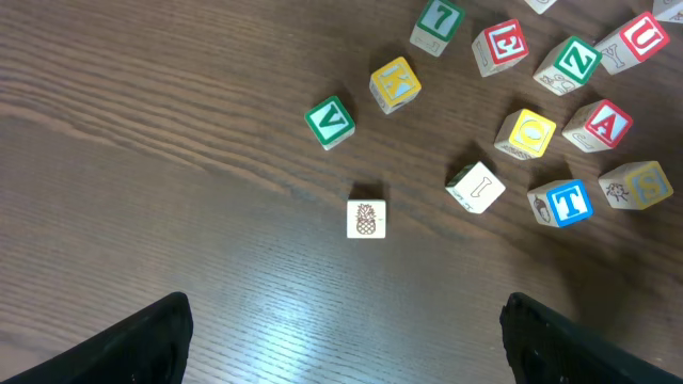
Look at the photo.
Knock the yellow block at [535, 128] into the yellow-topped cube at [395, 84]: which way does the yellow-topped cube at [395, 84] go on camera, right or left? Left.
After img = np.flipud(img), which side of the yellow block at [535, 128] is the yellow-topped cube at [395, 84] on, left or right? Left.
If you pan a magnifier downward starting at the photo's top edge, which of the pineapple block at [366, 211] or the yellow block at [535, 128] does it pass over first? The yellow block.
